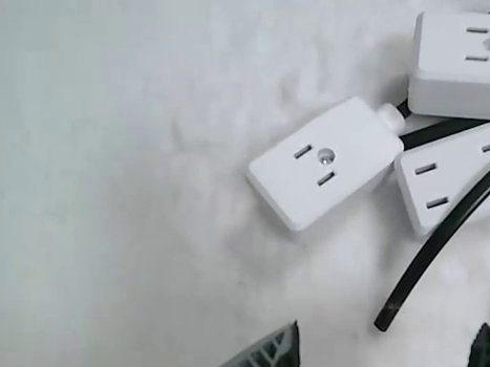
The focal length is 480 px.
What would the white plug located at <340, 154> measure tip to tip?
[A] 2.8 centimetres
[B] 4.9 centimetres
B
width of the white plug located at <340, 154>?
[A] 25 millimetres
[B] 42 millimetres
A
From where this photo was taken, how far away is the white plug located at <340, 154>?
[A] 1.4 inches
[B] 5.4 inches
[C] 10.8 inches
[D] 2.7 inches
B
